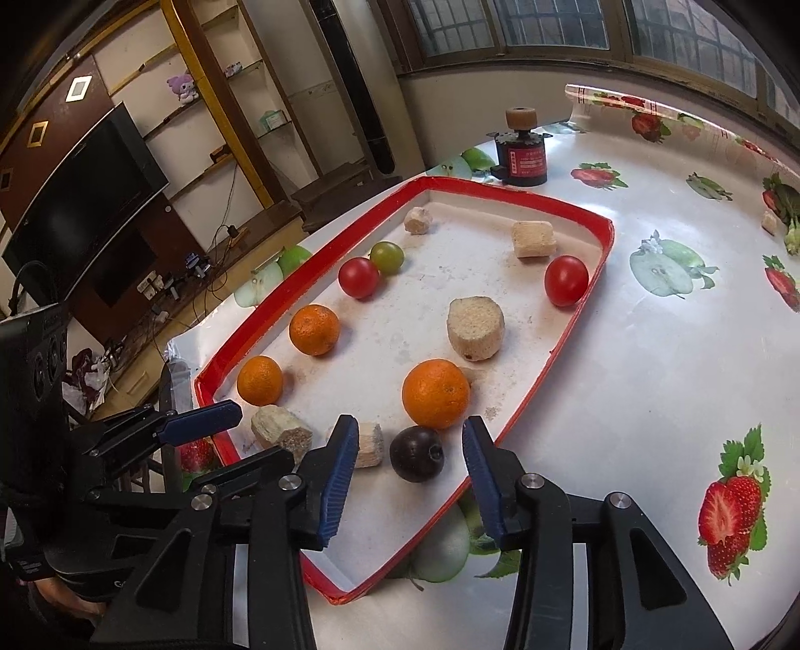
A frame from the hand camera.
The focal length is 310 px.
In this image, is the dark plum at pixel column 416, row 454 narrower than 1.2 cm?
nope
Please determine how far apart the dark jar at pixel column 521, row 159 and the orange at pixel column 435, row 393 are.
28 cm
Determine whether the dark jar at pixel column 521, row 159 or the ridged chunk at pixel column 281, row 429 is closer to the camera.
the ridged chunk
Please determine how far apart the red-rimmed white tray at pixel column 560, row 344 and the fruit-printed tablecloth at pixel column 650, row 349 are.
8 cm
